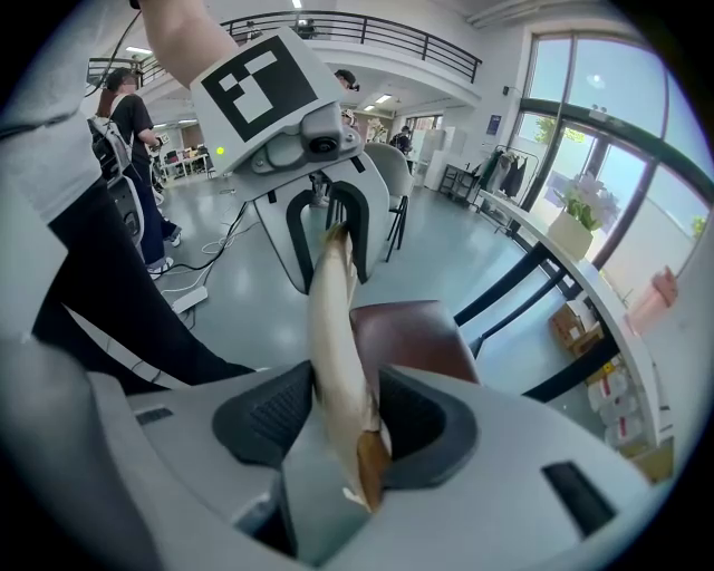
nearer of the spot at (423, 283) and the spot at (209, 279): spot at (209, 279)
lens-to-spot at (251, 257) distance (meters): 1.2
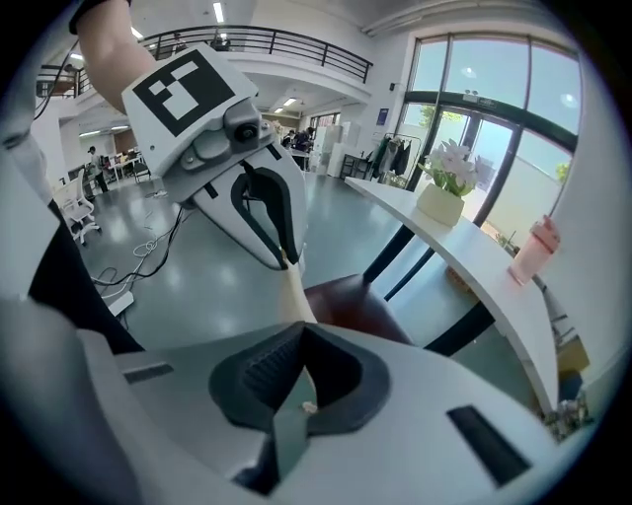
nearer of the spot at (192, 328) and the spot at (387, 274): spot at (192, 328)
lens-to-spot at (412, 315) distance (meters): 1.0
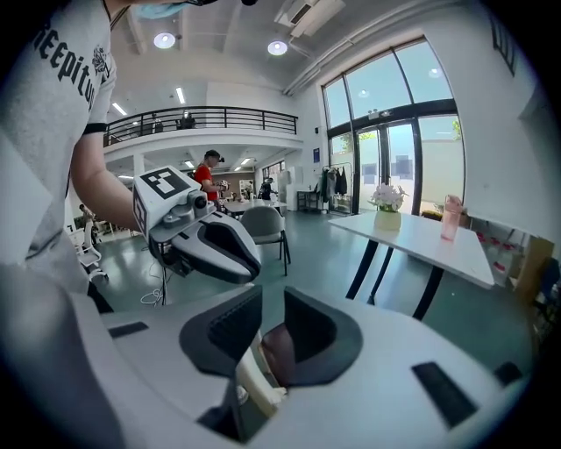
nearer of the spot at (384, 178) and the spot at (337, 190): spot at (384, 178)
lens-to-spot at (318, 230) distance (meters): 2.9
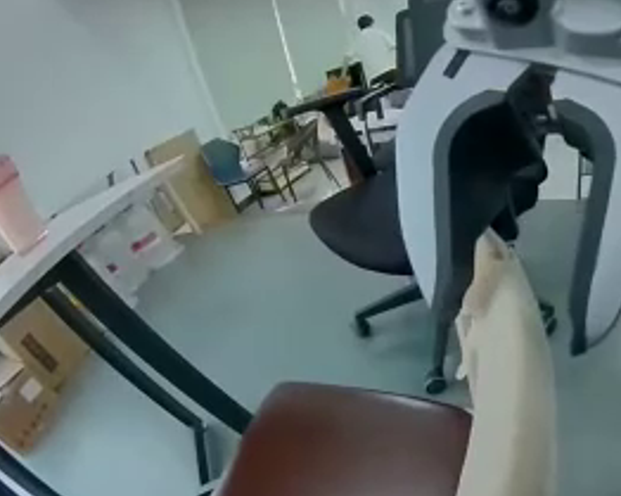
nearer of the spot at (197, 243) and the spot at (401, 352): spot at (401, 352)
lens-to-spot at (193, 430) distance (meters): 1.2
